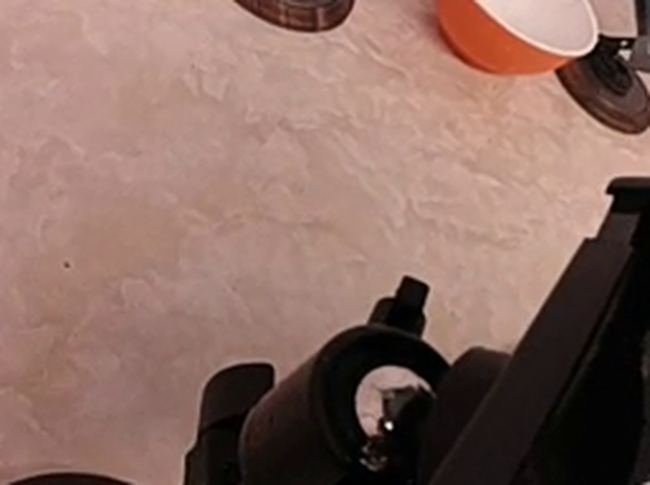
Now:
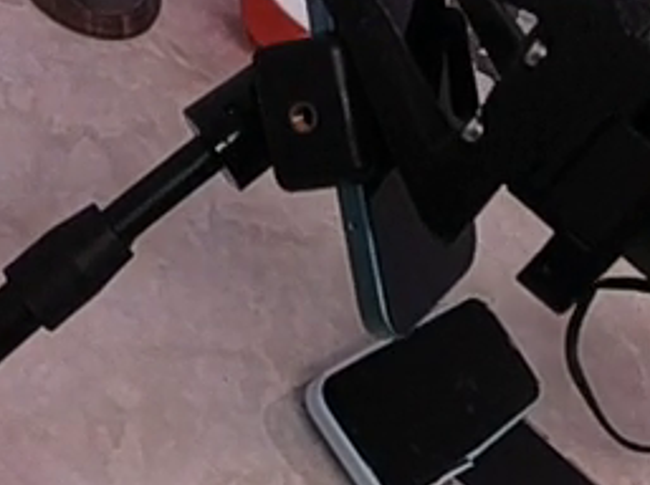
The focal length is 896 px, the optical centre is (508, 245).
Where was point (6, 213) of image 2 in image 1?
[199, 200]
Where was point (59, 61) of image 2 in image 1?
[253, 51]
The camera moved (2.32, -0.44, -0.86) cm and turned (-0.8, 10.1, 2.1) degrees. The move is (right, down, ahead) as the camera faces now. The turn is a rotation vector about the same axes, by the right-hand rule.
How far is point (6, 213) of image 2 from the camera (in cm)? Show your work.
Match in image 1: (199, 200)
Lens distortion: too large to triangulate
Depth by eye ≈ 35.8 cm
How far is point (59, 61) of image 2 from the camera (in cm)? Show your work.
Match in image 1: (253, 51)
Lens distortion: too large to triangulate
Depth by eye ≈ 42.7 cm
